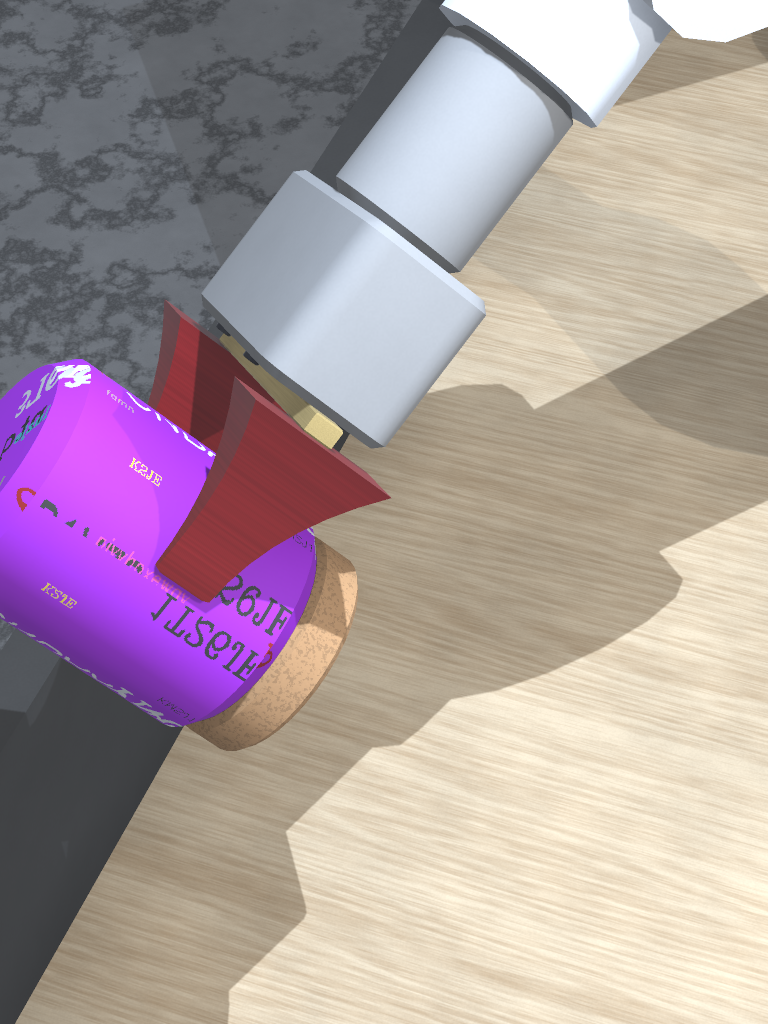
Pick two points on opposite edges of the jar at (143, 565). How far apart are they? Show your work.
Actual size ≈ 6.3 cm
Opposite edges: (73, 665), (207, 475)
Size in pixels = √((207 - 73)² + (665 - 475)²) = 232 px
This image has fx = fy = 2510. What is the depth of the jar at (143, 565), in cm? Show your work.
Distance from the camera = focal length · actual size / size in pixels = 2510 · 6.3 / 232 = 68.2 cm
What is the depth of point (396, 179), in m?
0.658
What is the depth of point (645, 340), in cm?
110.3
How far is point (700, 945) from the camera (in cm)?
88.5
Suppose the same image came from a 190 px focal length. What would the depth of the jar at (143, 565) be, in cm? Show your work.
Distance from the camera = focal length · actual size / size in pixels = 190 · 6.3 / 232 = 5.2 cm
